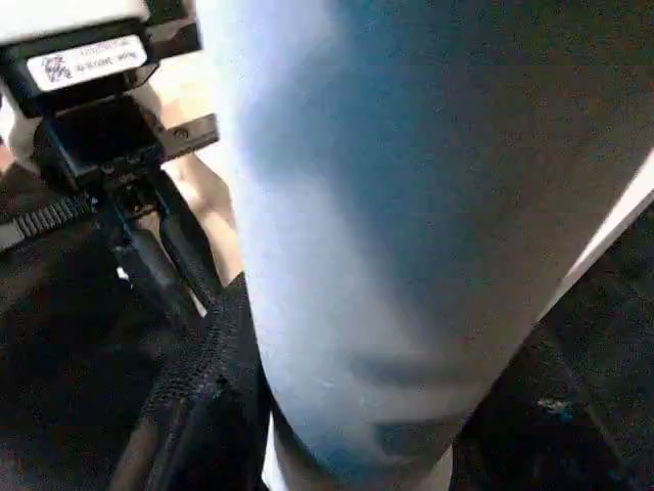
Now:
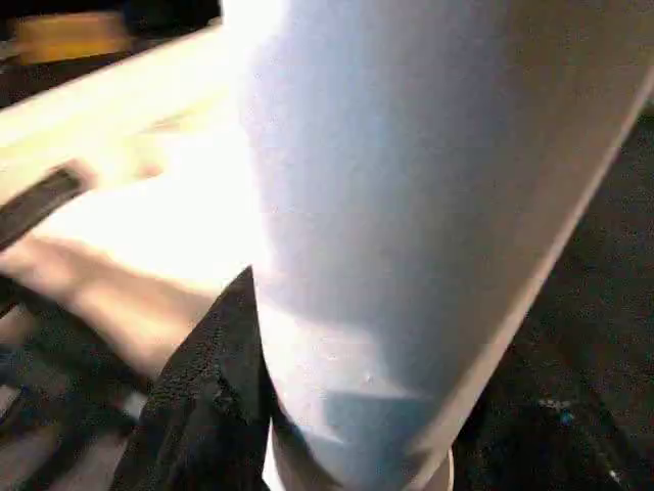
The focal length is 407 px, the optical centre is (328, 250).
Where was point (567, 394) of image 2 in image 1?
on the gripper
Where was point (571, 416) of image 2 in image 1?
on the gripper
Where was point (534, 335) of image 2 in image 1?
on the gripper
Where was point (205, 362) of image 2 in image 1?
on the gripper
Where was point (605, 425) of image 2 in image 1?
on the gripper
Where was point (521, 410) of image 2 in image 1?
on the gripper
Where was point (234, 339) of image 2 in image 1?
on the gripper
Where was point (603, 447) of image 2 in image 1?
on the gripper
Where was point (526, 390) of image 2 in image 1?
on the gripper
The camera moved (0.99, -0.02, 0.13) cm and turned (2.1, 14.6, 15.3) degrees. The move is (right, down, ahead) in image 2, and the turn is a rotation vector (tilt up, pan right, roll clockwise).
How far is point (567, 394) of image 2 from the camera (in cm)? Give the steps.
In image 1: it moves with the camera, so can't triangulate
Depth ≈ 6.5 cm
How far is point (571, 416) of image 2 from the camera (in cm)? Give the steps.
In image 1: it moves with the camera, so can't triangulate
Depth ≈ 6.2 cm
